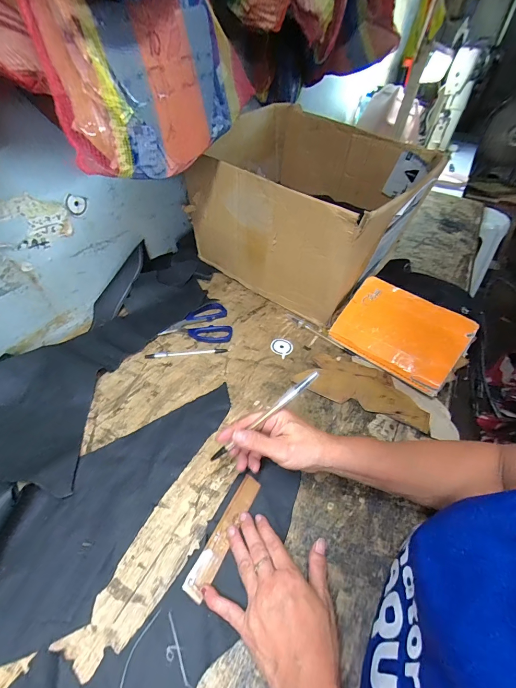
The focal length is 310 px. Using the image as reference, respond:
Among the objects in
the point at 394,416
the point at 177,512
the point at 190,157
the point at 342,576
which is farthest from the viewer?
the point at 394,416

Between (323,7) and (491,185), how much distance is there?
1.843 m

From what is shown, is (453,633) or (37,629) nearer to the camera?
(453,633)

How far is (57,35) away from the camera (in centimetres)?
26.4

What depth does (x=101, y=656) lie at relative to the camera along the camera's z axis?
278mm

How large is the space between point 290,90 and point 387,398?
728 millimetres

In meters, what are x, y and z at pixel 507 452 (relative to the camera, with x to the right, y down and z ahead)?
(0.268, 0.116, 0.335)

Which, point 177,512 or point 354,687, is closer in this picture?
point 354,687

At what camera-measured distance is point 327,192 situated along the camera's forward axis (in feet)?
2.483

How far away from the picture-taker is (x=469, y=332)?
0.491 m

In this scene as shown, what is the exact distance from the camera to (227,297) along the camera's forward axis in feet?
2.123

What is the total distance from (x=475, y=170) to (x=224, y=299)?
1936mm

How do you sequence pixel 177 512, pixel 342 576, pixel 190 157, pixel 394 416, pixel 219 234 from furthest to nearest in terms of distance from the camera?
pixel 219 234 → pixel 394 416 → pixel 190 157 → pixel 177 512 → pixel 342 576

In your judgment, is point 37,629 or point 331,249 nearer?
point 37,629

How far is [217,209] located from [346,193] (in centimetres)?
34.6

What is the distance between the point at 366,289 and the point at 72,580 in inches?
22.92

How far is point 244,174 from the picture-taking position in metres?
0.489

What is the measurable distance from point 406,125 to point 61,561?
1555mm

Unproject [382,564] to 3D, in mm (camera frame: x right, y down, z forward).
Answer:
(136, 240, 340)

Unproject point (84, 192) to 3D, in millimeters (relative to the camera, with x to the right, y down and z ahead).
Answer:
(-271, -237, 488)

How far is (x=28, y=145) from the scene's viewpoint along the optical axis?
0.395 m

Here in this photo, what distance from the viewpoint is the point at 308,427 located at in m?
0.338

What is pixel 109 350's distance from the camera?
1.676 feet
